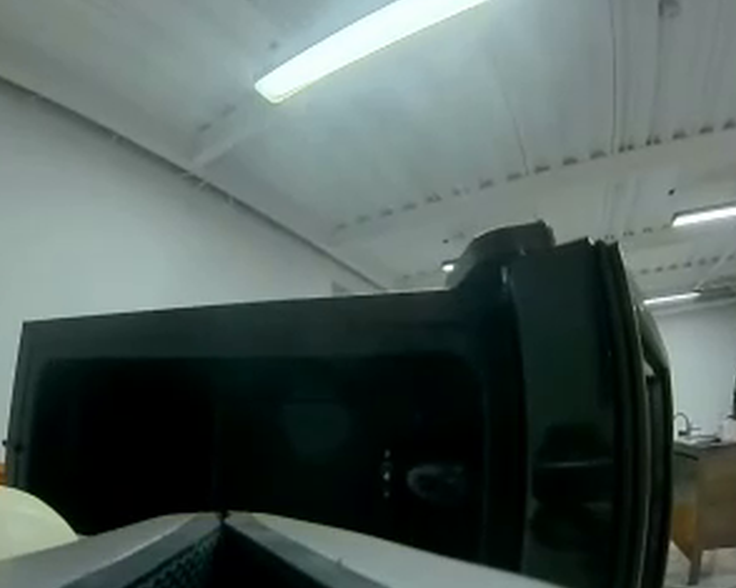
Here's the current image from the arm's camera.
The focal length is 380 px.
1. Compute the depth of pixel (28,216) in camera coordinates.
1.44 metres
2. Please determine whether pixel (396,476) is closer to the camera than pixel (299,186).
Yes
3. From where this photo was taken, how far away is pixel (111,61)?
1.66 metres
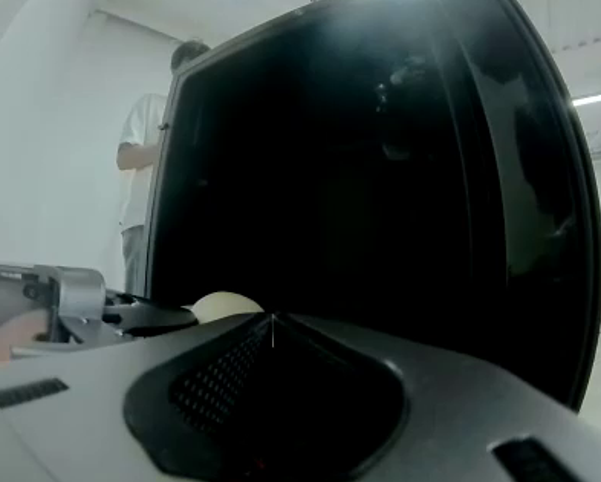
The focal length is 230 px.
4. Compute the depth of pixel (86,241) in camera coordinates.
1.32 metres
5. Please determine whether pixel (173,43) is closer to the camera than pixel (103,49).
No
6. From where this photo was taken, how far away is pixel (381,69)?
0.19 metres
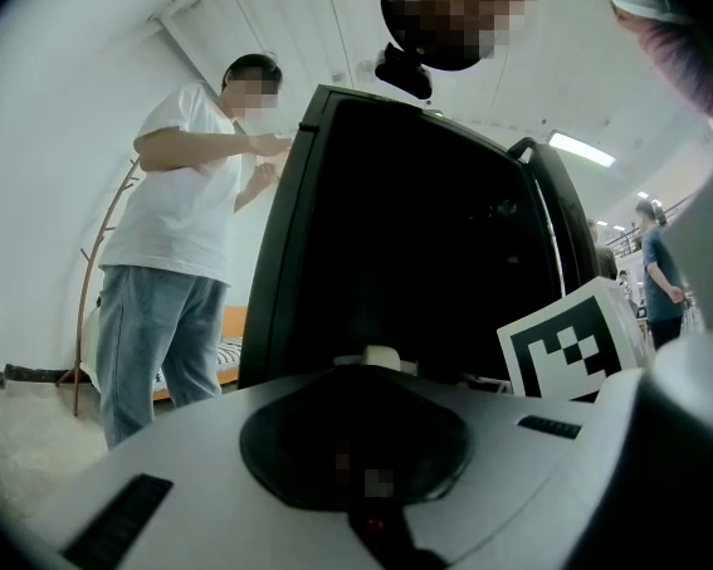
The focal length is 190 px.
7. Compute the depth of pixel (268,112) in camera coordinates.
1.58 metres
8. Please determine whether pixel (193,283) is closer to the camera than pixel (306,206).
No
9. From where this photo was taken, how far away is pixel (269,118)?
1.66 metres
